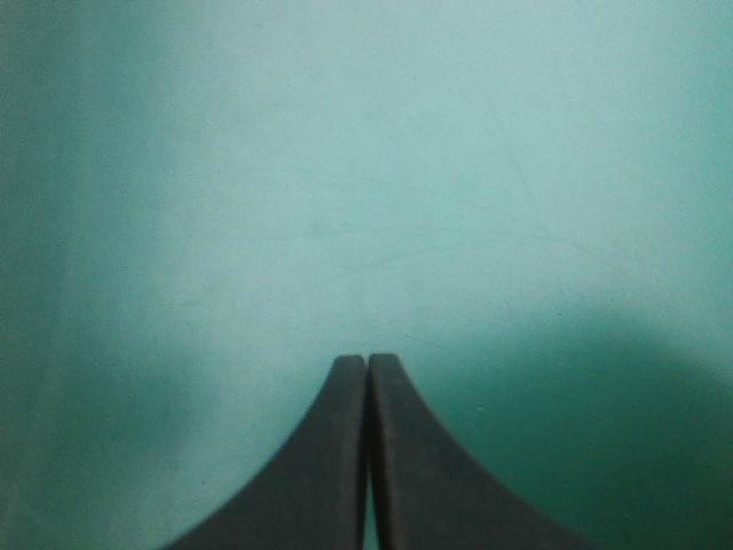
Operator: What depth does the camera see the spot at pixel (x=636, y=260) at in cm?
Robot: 35
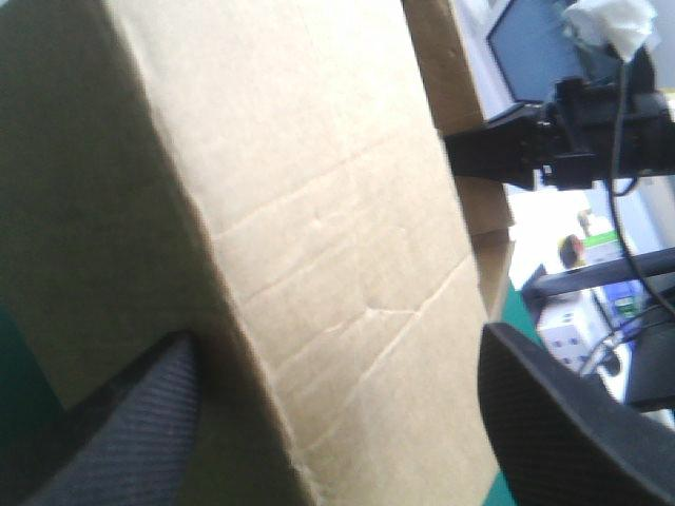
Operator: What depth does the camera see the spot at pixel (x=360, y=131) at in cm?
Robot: 18
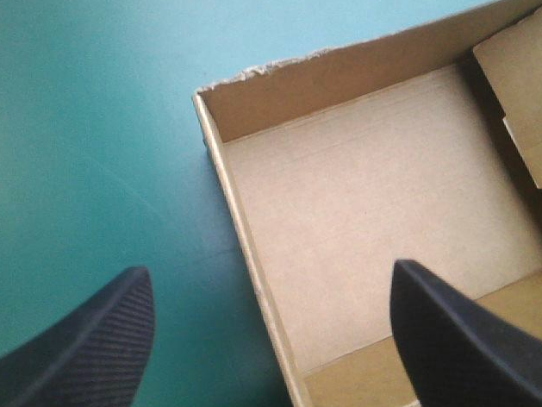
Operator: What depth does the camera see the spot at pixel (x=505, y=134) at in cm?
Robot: 34
